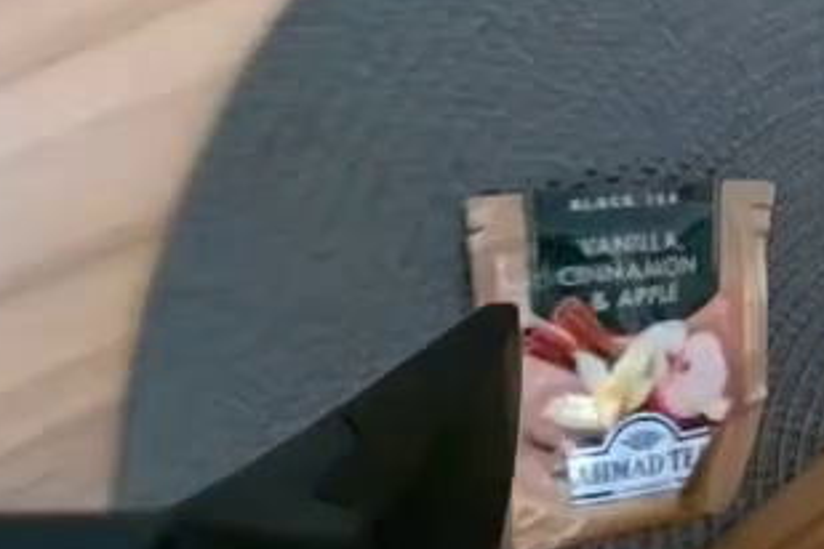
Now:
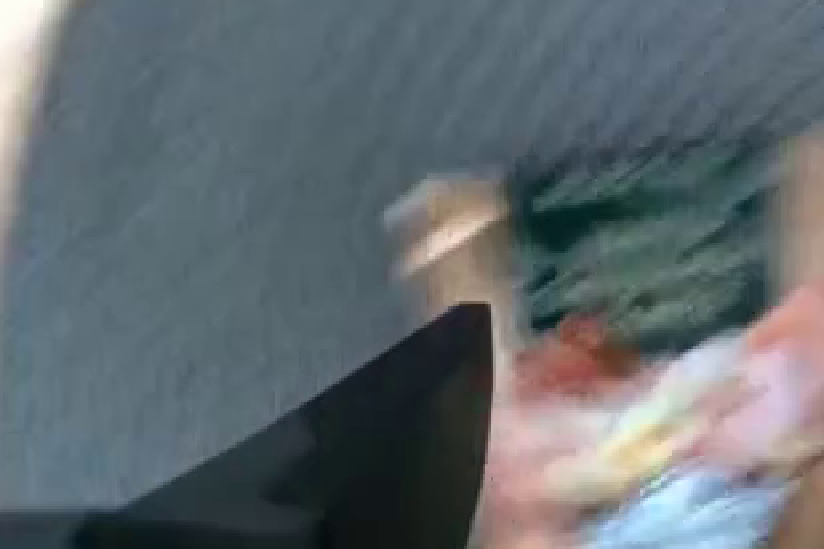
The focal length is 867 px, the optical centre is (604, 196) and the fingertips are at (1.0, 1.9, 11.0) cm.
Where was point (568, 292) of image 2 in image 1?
[567, 282]
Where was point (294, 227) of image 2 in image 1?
[387, 224]
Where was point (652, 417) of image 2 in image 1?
[618, 377]
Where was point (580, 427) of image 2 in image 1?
[568, 382]
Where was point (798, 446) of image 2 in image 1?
[719, 405]
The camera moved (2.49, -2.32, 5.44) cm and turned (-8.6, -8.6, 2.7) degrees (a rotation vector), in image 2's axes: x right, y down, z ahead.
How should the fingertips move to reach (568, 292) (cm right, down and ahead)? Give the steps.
In image 1: (567, 282)
Lens distortion: small
Without the rotation = (567, 282) rotated by (8.6, 8.6, -2.7) degrees = (699, 150)
Shift in y = 150 - 292 = -142 px
Pixels from centre = 150 - 196 = -46 px
Depth = (focal length * move down - pixels from centre * move ahead) / shift = (867 * (-2.32) - (-46) * 5.44) / (-142) = (-2011.44 - (-250.24)) / (-142) = -1761.2 / (-142) = 12.4 cm
Right of the camera = (x - centre x) * depth / focal length = (568 - 604) * 12.4 / 867 = -0.5 cm
Down from the camera = (y - centre y) * depth / focal length = (292 - 196) * 12.4 / 867 = 1.4 cm
From the fingertips = (right, down, depth) - fingertips = (-0.5, 1.4, 12.4) - (1.0, 1.9, 11.0) = (-1.5, -0.5, 1.4) cm
Would closing now pinch that exact spot? no
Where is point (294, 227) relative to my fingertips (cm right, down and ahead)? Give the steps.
In image 1: (387, 224)
Lens distortion: small
Without the rotation = (387, 224) rotated by (8.6, 8.6, -2.7) degrees = (519, 101)
Shift in x = 519 - 294 = 225 px
Pixels from centre = 519 - 604 = -85 px
Depth = (focal length * move right - pixels from centre * move ahead) / shift = (867 * 2.49 - (-85) * 5.44) / 225 = (2158.83 - (-462.4)) / 225 = 2621.23 / 225 = 11.6 cm
Right of the camera = (x - centre x) * depth / focal length = (294 - 604) * 11.6 / 867 = -4.1 cm
Down from the camera = (y - centre y) * depth / focal length = (227 - 196) * 11.6 / 867 = 0.4 cm
From the fingertips = (right, down, depth) - fingertips = (-4.1, 0.4, 11.6) - (1.0, 1.9, 11.0) = (-5.1, -1.5, 0.6) cm
Would closing now pinch that exact spot? no
